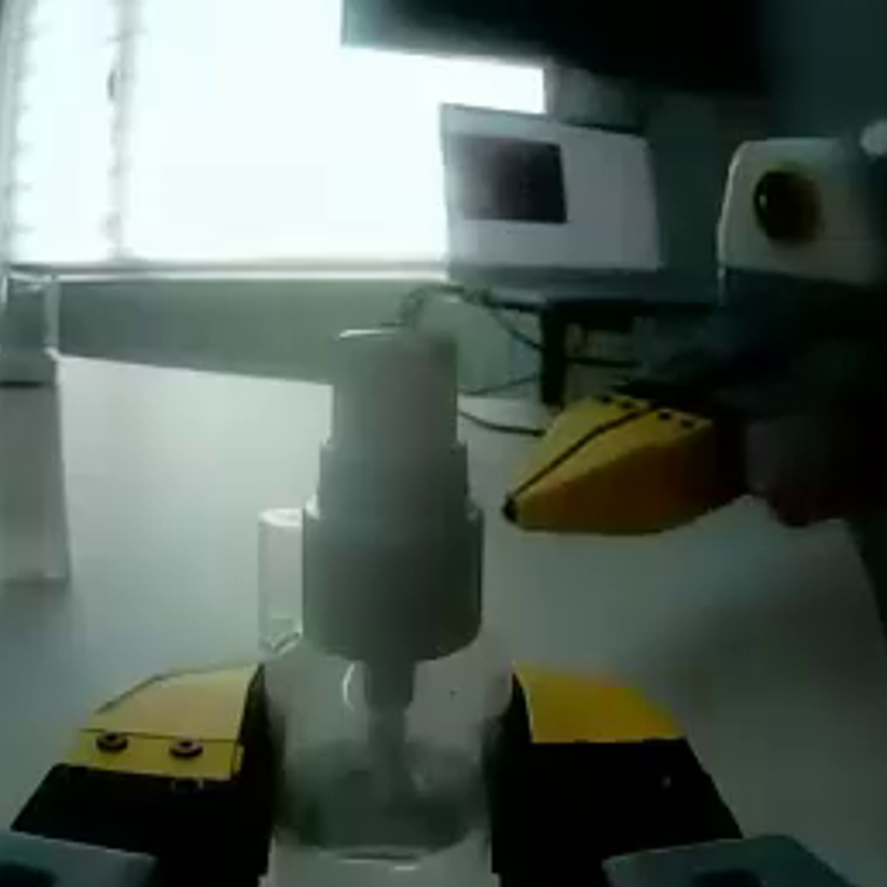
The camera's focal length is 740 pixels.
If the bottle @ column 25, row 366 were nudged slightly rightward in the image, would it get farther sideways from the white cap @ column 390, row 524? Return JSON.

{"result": "no"}

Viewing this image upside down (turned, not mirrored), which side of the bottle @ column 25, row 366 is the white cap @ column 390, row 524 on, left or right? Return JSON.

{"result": "left"}

